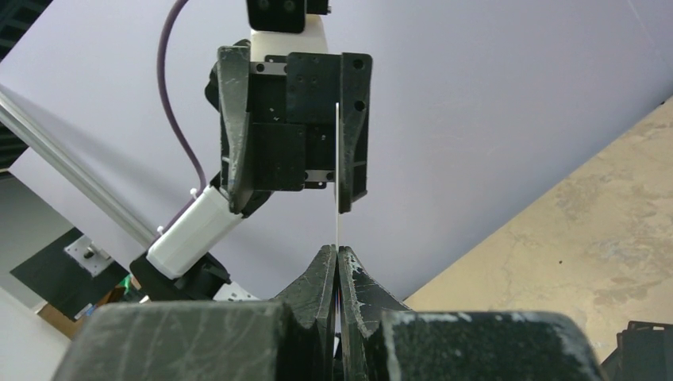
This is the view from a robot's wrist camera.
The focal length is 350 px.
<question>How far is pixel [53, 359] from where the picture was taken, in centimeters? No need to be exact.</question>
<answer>~234 centimetres</answer>
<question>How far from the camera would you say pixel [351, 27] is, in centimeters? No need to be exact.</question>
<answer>~65 centimetres</answer>
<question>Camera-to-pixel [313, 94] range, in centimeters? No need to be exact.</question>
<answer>~24 centimetres</answer>
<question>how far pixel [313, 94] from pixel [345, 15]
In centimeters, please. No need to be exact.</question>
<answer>~49 centimetres</answer>
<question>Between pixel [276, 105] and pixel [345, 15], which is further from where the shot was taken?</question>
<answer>Pixel [345, 15]</answer>
